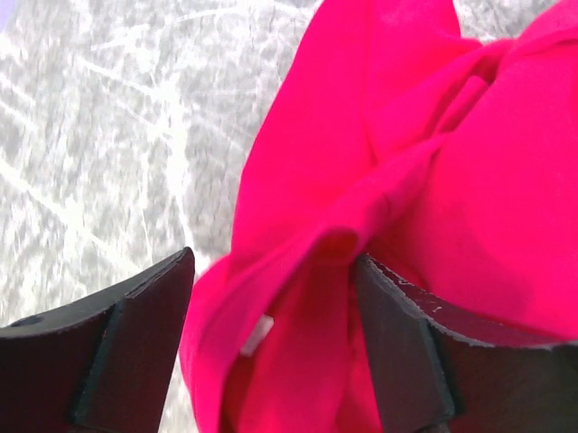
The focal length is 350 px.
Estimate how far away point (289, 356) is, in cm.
17.6
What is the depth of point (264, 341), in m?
0.177
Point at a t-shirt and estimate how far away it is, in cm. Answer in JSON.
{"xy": [433, 162], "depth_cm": 15.0}
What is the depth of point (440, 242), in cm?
14.4
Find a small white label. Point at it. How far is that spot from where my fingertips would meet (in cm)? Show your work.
Where the fingertips would meet: pixel (273, 260), depth: about 14.9 cm
Small white label: pixel (256, 335), depth: about 17.7 cm
Forward = object depth - fingertip depth = 17.7 - 14.9 = 2.8 cm
Right of the fingertips: about -1.0 cm
Down from the fingertips: about 4.1 cm
Distance = sqrt(forward^2 + right^2 + down^2) = sqrt(2.8^2 + (-1.0)^2 + 4.1^2) = 5.1 cm
